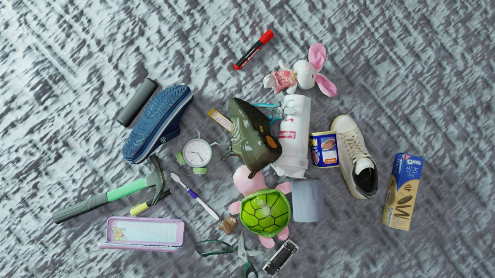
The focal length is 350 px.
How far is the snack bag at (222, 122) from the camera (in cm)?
99.0
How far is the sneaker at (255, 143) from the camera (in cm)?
93.3
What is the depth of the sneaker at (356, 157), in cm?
95.3
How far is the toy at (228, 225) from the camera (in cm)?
94.8
